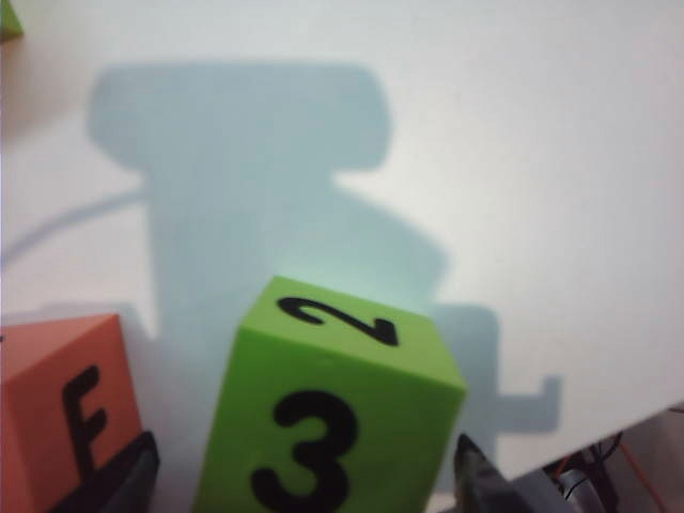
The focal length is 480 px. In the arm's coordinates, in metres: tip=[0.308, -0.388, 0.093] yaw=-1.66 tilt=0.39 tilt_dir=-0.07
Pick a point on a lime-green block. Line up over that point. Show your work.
Lime-green block: pixel (343, 392)
Going straight down, the gripper lands at: (307, 432)
Offset right in the picture ≈ 0.007 m
Offset up in the picture ≈ 0.009 m
Picture right, in the arm's axes = (cos(yaw), sin(yaw)) = (cos(-1.66), sin(-1.66)) = (-0.089, -0.996)
Picture up, in the arm's axes = (-sin(yaw), cos(yaw)) = (0.996, -0.089)
Move = offset right · picture right + offset up · picture up = 0.007 · (-0.089, -0.996) + 0.009 · (0.996, -0.089) = (0.008, -0.008) m
Goal = tip + move = (0.308, -0.388) + (0.008, -0.008) = (0.316, -0.396) m
Distance to move = √(0.008² + (-0.008)²) = 0.011 m
Lined up before the move (within 0.02 m)? 0.011 < 0.02, so yes
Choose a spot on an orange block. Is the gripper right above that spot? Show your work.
Orange block: pixel (70, 408)
Going straight down, the gripper lands at: (307, 432)
Offset right in the picture ≈ -0.057 m
Offset up in the picture ≈ -0.002 m
Picture right, in the arm's axes = (cos(yaw), sin(yaw)) = (cos(-1.66), sin(-1.66)) = (-0.089, -0.996)
Picture up, in the arm's axes = (-sin(yaw), cos(yaw)) = (0.996, -0.089)
Move = offset right · picture right + offset up · picture up = -0.057 · (-0.089, -0.996) + (-0.002) · (0.996, -0.089) = (0.003, 0.057) m
Goal = tip + move = (0.308, -0.388) + (0.003, 0.057) = (0.311, -0.331) m
Distance to move = √(0.003² + 0.057²) = 0.057 m
Lined up (within 0.02 m)? 0.057 ≥ 0.02, so no
